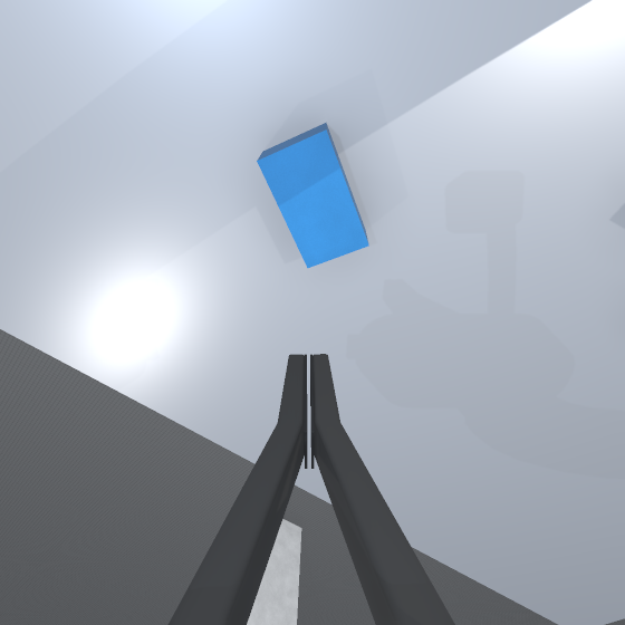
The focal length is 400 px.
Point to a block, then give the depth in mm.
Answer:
(314, 195), 235 mm

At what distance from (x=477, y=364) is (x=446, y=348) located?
33mm

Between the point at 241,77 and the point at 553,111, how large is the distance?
0.181 m

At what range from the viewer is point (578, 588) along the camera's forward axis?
1.802ft

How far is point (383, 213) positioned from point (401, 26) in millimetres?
102

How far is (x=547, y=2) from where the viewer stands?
0.671ft

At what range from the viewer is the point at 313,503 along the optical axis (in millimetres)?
2075

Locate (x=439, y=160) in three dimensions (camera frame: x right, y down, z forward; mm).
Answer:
(79, -95, 248)

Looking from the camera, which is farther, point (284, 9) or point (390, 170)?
point (390, 170)

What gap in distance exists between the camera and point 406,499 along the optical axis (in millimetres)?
446

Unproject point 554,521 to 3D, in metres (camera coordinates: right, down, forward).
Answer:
(0.281, 0.243, 0.462)

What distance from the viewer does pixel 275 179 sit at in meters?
0.231

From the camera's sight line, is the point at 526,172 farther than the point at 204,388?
No

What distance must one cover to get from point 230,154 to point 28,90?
0.395 ft

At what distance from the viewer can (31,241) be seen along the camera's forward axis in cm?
28.6

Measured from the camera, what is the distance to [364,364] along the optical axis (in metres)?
0.340

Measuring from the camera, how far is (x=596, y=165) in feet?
0.810

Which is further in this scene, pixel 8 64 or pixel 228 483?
pixel 228 483
